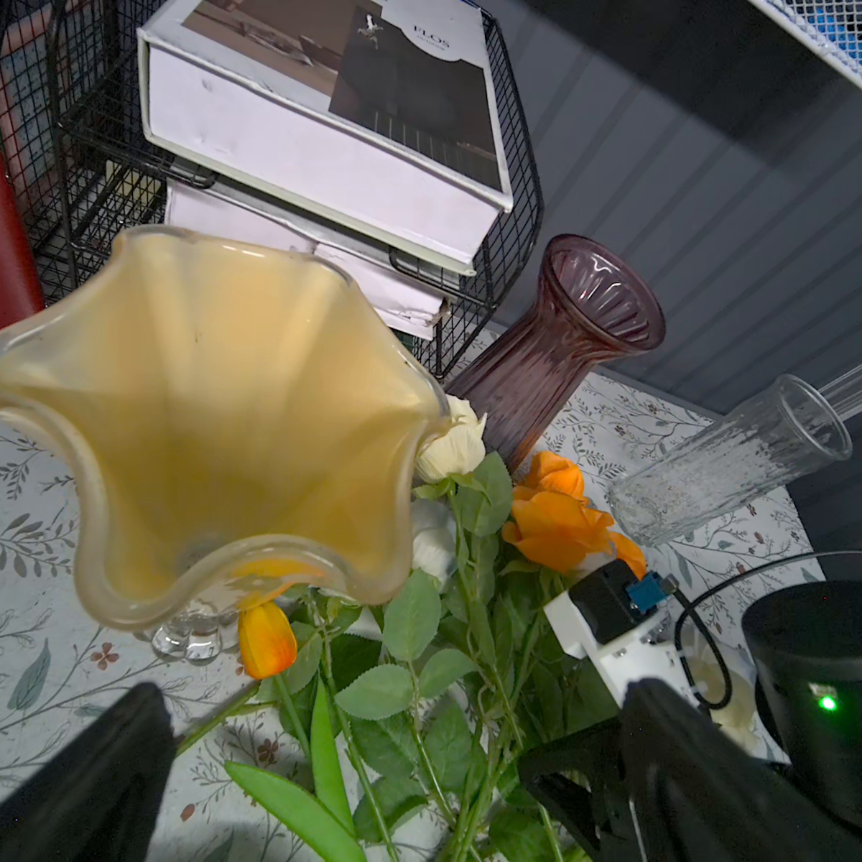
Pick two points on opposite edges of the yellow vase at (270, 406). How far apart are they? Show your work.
True size ≈ 12.0 cm
Edge pixels: (80, 514), (395, 337)
Apparent size = √((395 − 80)² + (514 − 337)²) = 361 px
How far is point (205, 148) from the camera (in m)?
0.22
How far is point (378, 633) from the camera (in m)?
0.36
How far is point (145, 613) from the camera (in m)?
0.12
